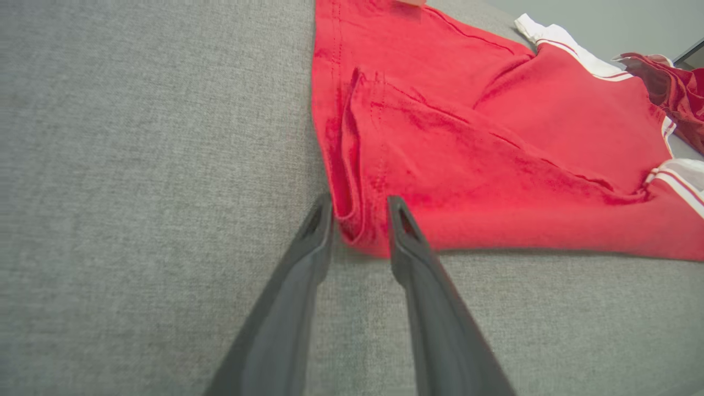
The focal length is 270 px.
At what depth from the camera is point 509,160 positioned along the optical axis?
0.528ft

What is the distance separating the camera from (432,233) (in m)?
0.127

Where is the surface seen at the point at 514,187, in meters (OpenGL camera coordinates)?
(0.099, 0.001, -0.161)

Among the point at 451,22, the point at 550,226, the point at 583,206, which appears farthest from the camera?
the point at 451,22

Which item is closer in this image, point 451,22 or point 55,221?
point 55,221

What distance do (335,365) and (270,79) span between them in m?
0.138

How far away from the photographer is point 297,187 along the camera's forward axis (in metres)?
0.122

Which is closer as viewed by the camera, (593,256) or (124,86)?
(124,86)

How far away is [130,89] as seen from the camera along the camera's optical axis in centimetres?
11.6

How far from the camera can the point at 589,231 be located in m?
0.160

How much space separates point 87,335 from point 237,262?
5.0 centimetres

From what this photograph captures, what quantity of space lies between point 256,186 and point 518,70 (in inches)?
9.12

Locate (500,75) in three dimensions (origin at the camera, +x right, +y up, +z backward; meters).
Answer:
(0.120, 0.091, -0.212)

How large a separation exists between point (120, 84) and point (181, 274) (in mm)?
91

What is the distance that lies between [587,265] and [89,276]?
247 mm

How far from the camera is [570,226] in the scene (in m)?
0.156

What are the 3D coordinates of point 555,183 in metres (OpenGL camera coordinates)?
(0.134, 0.003, -0.172)

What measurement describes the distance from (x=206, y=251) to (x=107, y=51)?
0.109 metres

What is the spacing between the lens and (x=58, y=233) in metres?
0.087

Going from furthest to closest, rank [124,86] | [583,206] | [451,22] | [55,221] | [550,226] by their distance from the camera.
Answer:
[451,22] → [583,206] → [550,226] → [124,86] → [55,221]

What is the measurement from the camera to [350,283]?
113 mm

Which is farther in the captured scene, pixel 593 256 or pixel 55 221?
pixel 593 256

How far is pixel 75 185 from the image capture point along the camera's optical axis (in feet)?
0.309
